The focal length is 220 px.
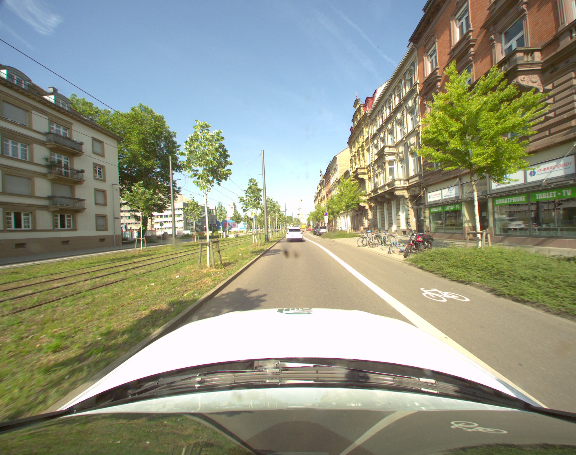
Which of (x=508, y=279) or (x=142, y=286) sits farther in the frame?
(x=142, y=286)

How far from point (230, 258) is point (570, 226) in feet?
50.6

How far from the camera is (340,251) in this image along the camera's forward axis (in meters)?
12.7

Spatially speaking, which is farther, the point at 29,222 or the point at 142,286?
the point at 29,222

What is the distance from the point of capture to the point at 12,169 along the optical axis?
62.0 feet

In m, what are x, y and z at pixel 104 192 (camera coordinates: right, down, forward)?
(-24.35, -4.27, 27.92)

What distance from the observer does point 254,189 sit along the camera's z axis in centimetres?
1783

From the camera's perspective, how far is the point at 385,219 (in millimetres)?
26869

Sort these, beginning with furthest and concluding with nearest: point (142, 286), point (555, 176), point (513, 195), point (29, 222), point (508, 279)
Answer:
point (29, 222) → point (513, 195) → point (555, 176) → point (142, 286) → point (508, 279)

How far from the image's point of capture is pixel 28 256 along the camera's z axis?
1911 centimetres

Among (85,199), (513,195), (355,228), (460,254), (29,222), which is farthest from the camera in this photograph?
(355,228)

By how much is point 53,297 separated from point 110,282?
4.32ft

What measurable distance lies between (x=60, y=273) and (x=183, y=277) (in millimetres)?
6876

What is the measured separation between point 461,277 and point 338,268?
351 cm

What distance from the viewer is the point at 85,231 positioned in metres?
25.2

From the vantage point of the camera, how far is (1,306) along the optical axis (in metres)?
5.08

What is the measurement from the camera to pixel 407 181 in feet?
67.9

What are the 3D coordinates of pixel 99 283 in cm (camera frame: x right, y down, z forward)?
(-630, 184, 706)

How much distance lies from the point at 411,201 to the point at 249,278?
1931cm

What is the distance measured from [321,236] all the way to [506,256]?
26.3 meters

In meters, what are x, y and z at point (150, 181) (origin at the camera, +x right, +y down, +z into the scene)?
(-22.73, -7.03, 34.53)

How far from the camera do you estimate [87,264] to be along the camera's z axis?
11.6 metres

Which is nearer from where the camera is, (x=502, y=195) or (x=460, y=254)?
(x=460, y=254)
